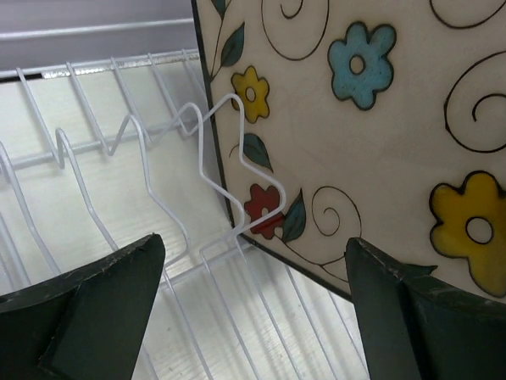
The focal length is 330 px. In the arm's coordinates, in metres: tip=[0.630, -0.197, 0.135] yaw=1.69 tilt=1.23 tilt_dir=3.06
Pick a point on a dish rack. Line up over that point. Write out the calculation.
Dish rack: pixel (243, 332)
Going straight down, the gripper lands at: (183, 268)
Offset right in the picture ≈ 0.052 m
Offset up in the picture ≈ -0.047 m
Picture right, in the arm's axes = (cos(yaw), sin(yaw)) = (cos(1.69), sin(1.69)) = (-0.119, 0.993)
Picture up, in the arm's axes = (-sin(yaw), cos(yaw)) = (-0.993, -0.119)
Move = offset right · picture right + offset up · picture up = 0.052 · (-0.119, 0.993) + (-0.047) · (-0.993, -0.119) = (0.040, 0.057) m
Goal = tip + move = (0.630, -0.197) + (0.040, 0.057) = (0.670, -0.140) m
Length of the move = √(0.040² + 0.057²) = 0.070 m
Lined up to begin with (within 0.02 m)? 0.070 ≥ 0.02, so no
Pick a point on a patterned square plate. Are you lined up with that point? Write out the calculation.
Patterned square plate: pixel (394, 112)
Going straight down, the gripper lands at: (183, 268)
Offset right in the picture ≈ 0.040 m
Offset up in the picture ≈ 0.052 m
Picture right, in the arm's axes = (cos(yaw), sin(yaw)) = (cos(1.69), sin(1.69)) = (-0.119, 0.993)
Picture up, in the arm's axes = (-sin(yaw), cos(yaw)) = (-0.993, -0.119)
Move = offset right · picture right + offset up · picture up = 0.040 · (-0.119, 0.993) + 0.052 · (-0.993, -0.119) = (-0.056, 0.034) m
Goal = tip + move = (0.630, -0.197) + (-0.056, 0.034) = (0.574, -0.163) m
Length of the move = √((-0.056)² + 0.034²) = 0.066 m
Lined up (within 0.02 m)? 0.066 ≥ 0.02, so no
